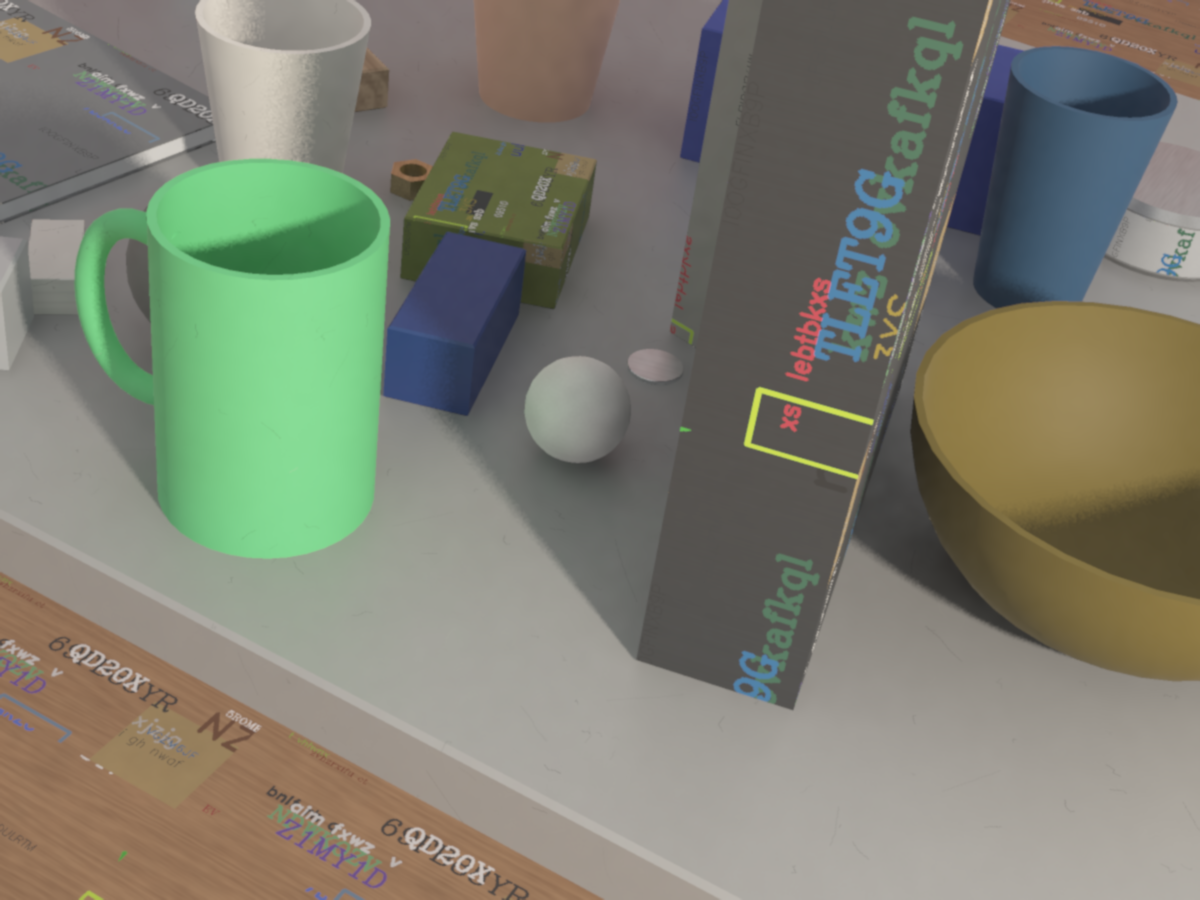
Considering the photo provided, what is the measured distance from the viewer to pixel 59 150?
2.503 ft

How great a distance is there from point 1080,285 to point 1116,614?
274 millimetres

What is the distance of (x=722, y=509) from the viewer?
51.8 centimetres

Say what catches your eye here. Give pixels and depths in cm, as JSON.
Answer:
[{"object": "block", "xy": [454, 324], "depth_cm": 65.0}, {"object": "cup", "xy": [1065, 170], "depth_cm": 71.9}]

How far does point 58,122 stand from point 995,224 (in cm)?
42.7

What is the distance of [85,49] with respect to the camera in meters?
0.845

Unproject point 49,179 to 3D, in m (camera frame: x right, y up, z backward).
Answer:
(-0.239, 0.117, -0.742)

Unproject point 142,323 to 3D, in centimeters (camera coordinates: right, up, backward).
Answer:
(-18.3, 5.1, -68.3)

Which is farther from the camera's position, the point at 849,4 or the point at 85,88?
the point at 85,88

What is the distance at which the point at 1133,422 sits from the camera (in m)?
0.661

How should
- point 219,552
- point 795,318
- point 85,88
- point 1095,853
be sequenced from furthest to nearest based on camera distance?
point 85,88 > point 219,552 > point 1095,853 > point 795,318

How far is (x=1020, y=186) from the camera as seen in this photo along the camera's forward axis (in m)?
0.736

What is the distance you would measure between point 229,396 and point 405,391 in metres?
0.125

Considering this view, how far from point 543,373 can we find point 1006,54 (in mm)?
339

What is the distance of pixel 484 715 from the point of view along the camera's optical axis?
1.761 feet

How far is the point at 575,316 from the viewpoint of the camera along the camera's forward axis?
0.727m

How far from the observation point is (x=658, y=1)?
1010mm
